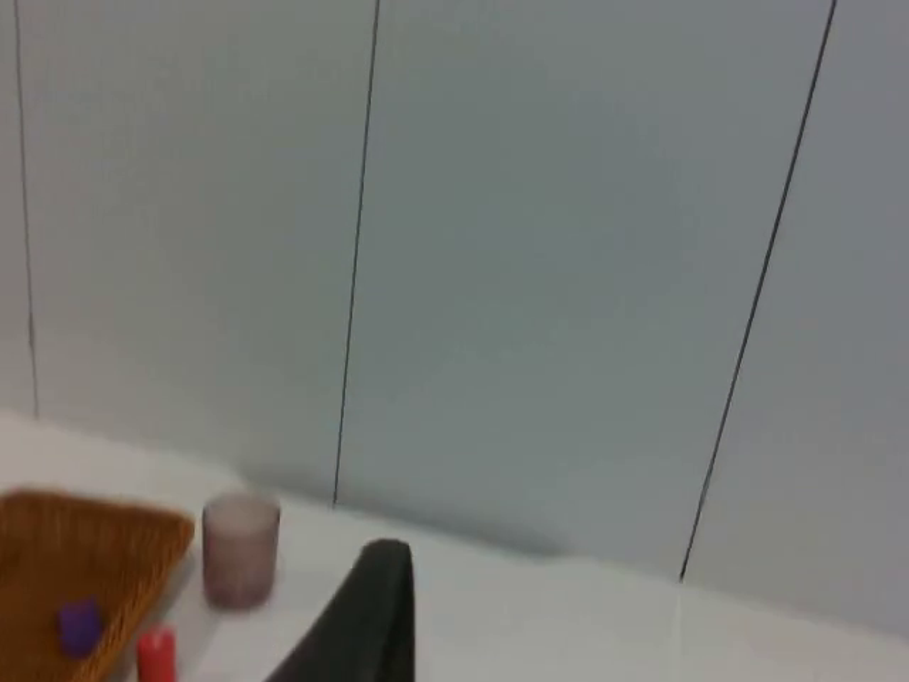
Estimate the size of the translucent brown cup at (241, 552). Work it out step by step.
True span ≈ 10.6 cm
Endpoints: (241, 492), (241, 608)
Span in the image = 608 - 492 = 116 px
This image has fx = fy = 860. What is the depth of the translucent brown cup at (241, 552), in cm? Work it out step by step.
Distance = focal length * true span / span in the image = 860 * 10.6 / 116 = 78.6 cm
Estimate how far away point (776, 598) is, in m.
0.924
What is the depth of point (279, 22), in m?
0.842
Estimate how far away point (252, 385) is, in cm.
100.1
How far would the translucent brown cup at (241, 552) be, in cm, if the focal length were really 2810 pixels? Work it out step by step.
Distance = focal length * true span / span in the image = 2810 * 10.6 / 116 = 256.8 cm
